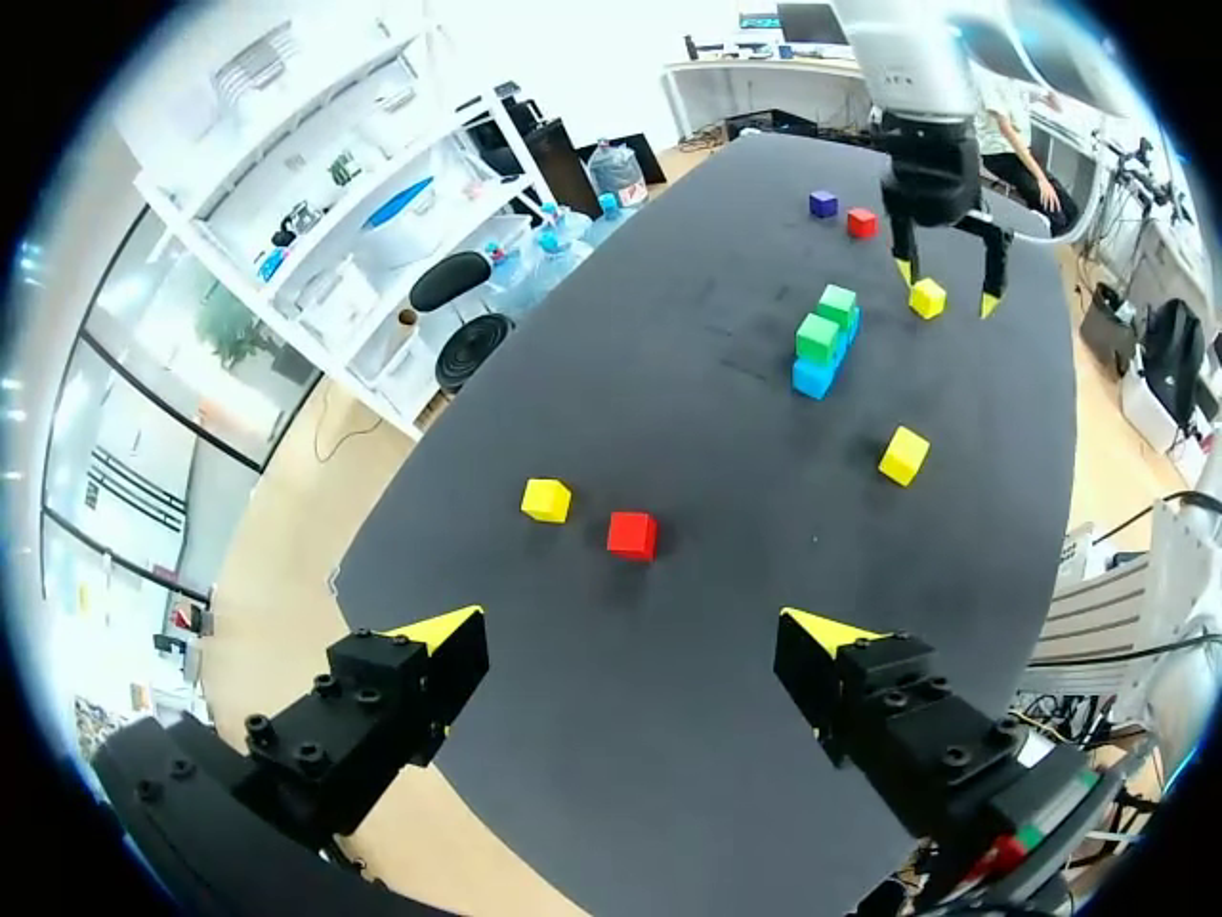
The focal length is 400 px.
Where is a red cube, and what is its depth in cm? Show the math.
Location: (634, 530)
Endpoints: (608, 536), (655, 536)
Span in the image = 655 - 608 = 47 px
Actual span ~ 3.7 cm
Distance from the camera = focal length * actual span / span in the image = 400 * 3.7 / 47 = 31.5 cm
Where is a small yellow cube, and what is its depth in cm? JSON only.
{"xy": [927, 297], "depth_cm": 31.0}
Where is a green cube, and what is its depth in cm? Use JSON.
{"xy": [816, 333], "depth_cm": 29.6}
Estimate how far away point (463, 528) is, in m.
0.39
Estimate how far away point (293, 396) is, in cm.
237.0
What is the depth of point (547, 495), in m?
0.34
